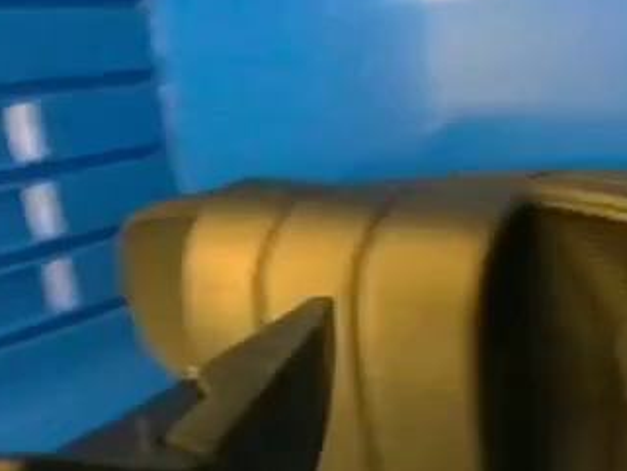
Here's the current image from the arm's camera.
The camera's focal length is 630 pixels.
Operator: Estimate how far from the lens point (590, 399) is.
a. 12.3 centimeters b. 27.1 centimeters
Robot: a. 12.3 centimeters
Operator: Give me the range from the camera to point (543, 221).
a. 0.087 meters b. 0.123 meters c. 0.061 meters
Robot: b. 0.123 meters
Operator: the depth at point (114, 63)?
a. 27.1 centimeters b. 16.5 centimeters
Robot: a. 27.1 centimeters
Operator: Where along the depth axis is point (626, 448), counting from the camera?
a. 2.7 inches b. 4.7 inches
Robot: b. 4.7 inches
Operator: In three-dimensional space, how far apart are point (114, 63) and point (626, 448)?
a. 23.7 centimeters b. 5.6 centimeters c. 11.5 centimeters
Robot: a. 23.7 centimeters
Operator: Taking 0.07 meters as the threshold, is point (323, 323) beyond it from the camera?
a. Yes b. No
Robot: a. Yes
